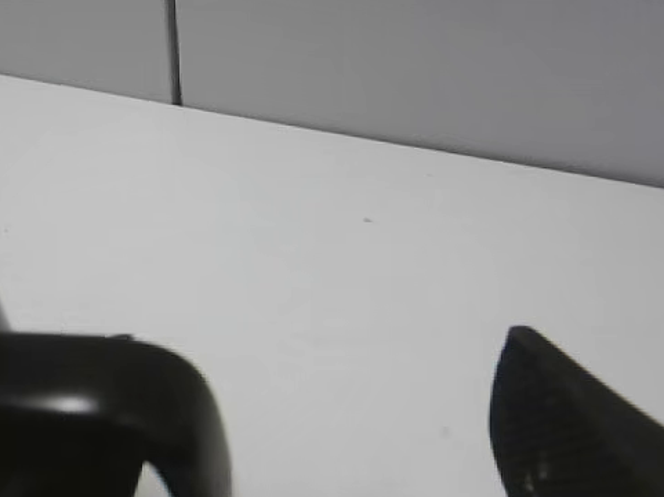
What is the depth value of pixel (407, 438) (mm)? 149 mm
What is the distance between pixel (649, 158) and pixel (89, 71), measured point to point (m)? 0.23 m
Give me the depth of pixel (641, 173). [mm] 260 mm
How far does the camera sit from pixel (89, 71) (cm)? 29 cm
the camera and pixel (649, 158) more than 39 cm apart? no
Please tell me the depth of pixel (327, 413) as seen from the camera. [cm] 15 cm
